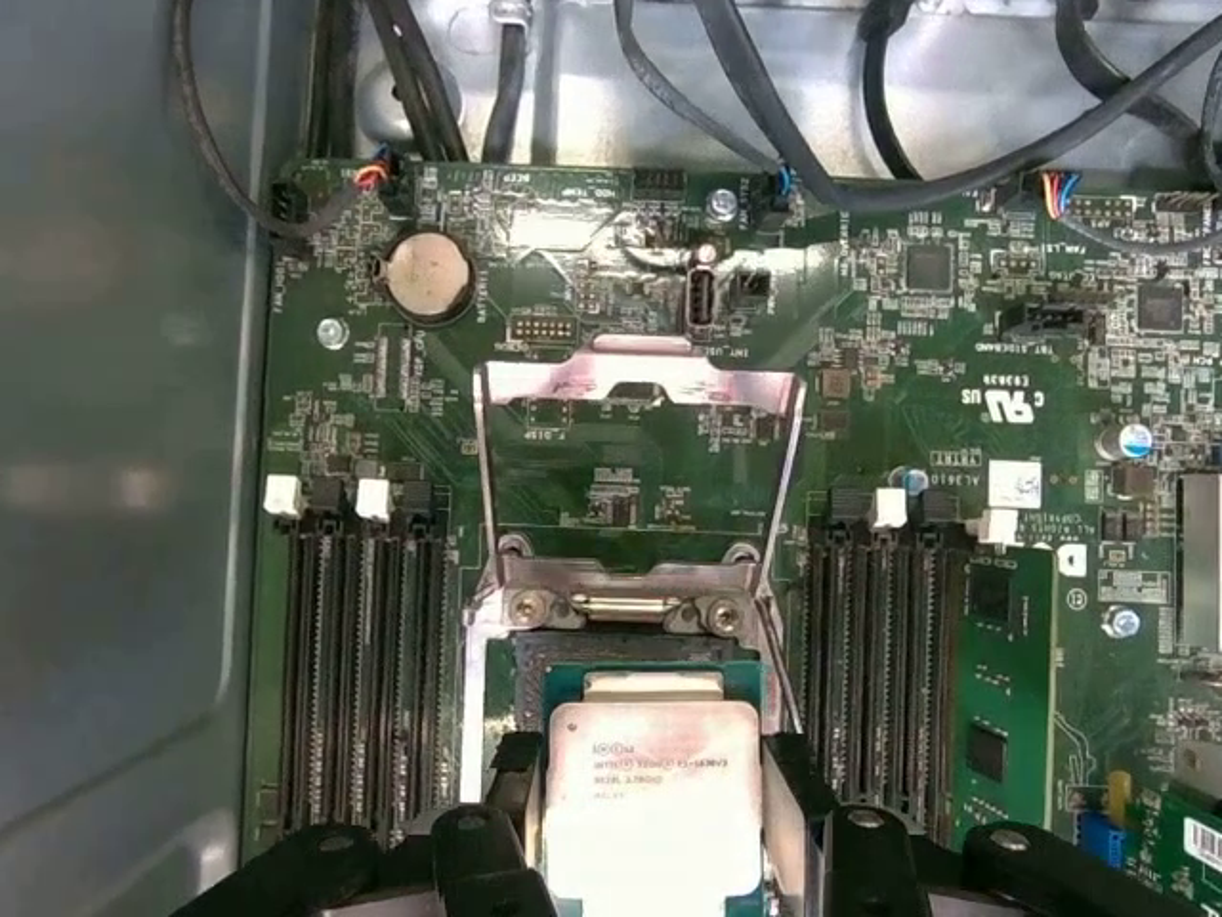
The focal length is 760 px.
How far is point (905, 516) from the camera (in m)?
0.174
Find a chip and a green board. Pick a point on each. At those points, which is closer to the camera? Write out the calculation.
Chip: at (986, 746), depth ≈ 16.3 cm
Green board: at (888, 310), depth ≈ 18.6 cm
Depths: 16.3 < 18.6
Closer: chip
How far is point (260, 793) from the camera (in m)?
0.180
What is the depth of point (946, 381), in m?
0.185
